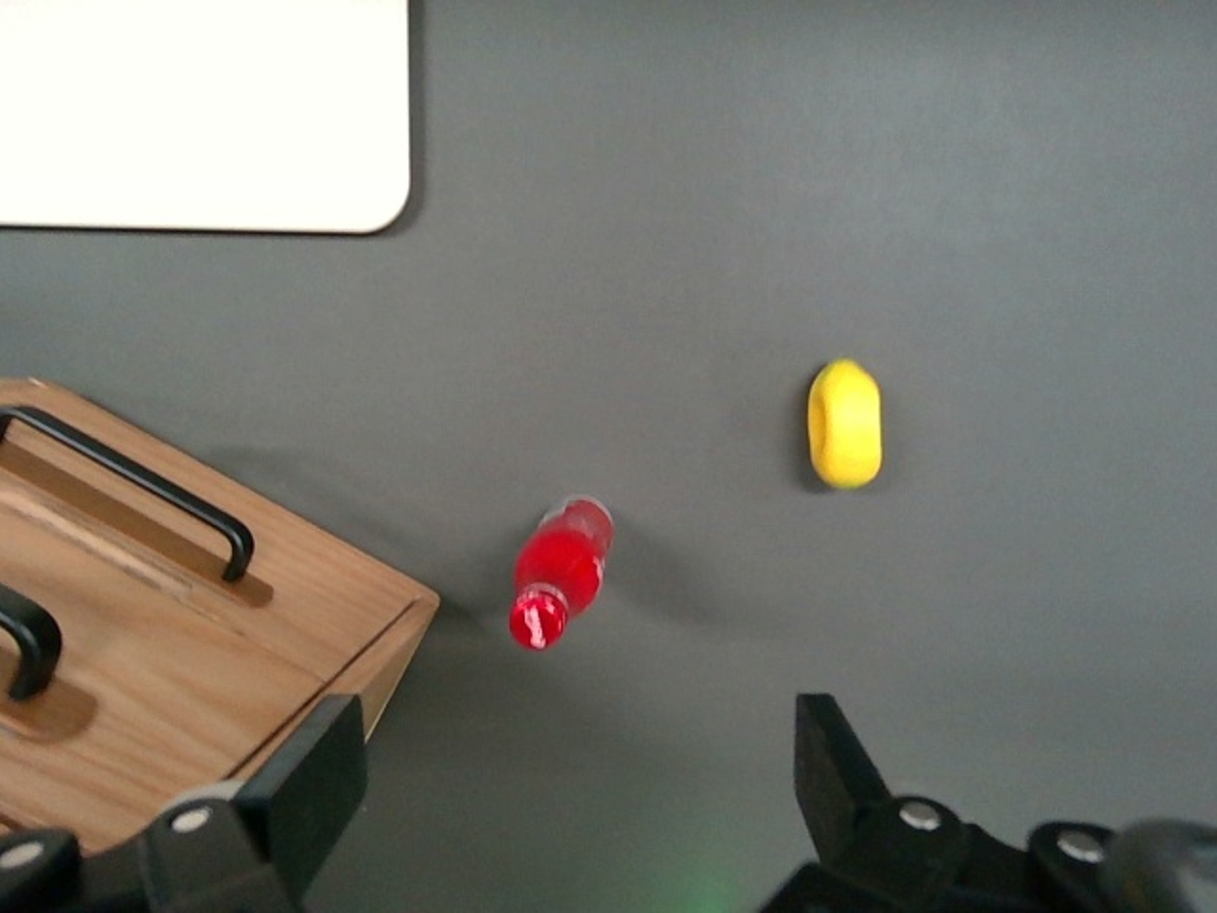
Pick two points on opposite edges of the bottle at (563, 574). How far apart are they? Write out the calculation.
True size ≈ 4.9 cm
Opposite edges: (518, 564), (602, 583)
Size in the image = √((602 - 518)² + (583 - 564)²) = 86 px
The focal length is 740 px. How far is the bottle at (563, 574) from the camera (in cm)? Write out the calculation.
Distance = focal length × true size / size in the image = 740 × 4.9 / 86 = 42.2 cm
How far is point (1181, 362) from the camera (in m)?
0.51
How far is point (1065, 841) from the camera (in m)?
0.09
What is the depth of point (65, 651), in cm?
30.4
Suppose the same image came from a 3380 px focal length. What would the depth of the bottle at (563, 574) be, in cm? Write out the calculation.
Distance = focal length × true size / size in the image = 3380 × 4.9 / 86 = 192.6 cm
